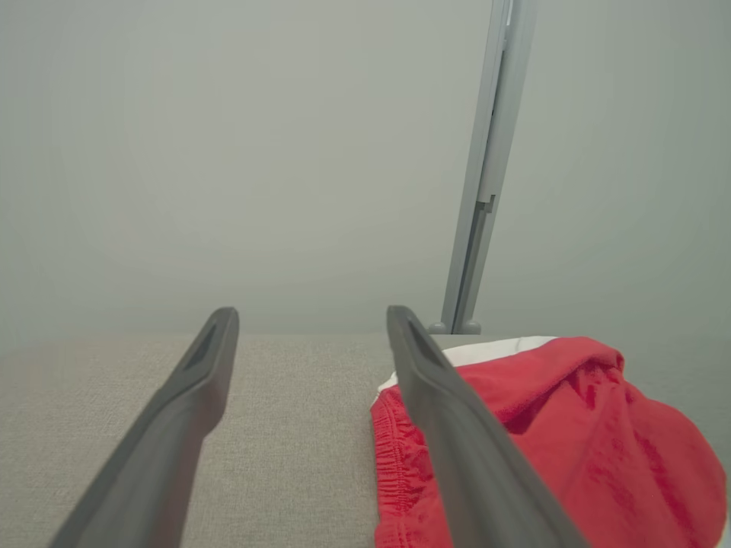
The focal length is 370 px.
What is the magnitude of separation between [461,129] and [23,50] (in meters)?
0.722

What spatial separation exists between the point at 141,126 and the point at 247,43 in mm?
221

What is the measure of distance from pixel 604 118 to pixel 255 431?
775 mm

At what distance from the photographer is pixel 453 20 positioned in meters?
0.609

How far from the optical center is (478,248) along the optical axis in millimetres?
774

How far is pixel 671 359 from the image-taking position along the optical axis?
1.556ft

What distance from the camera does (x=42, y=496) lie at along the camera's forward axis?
21.8cm

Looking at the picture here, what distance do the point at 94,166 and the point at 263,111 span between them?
11.88 inches

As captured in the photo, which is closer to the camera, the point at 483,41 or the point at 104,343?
the point at 104,343

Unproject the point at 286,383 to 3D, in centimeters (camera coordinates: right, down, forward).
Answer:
(-7.5, 10.4, 35.3)

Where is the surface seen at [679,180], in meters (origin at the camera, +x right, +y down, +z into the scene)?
(0.605, -0.181, 0.776)

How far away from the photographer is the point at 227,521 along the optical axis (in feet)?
0.726

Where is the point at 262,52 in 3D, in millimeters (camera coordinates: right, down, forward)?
(-163, -352, 572)

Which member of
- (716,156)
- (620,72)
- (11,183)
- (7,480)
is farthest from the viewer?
(716,156)

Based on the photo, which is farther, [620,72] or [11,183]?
[620,72]

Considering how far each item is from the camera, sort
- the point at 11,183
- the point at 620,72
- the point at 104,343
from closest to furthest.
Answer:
the point at 104,343 → the point at 11,183 → the point at 620,72

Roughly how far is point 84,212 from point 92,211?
0.56 inches

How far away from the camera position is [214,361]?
0.080m

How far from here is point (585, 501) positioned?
0.228 m

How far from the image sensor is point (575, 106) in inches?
27.38

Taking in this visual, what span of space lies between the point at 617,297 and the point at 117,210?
1.013m

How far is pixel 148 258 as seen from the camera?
2.144 ft

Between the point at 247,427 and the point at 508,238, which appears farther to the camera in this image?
the point at 508,238
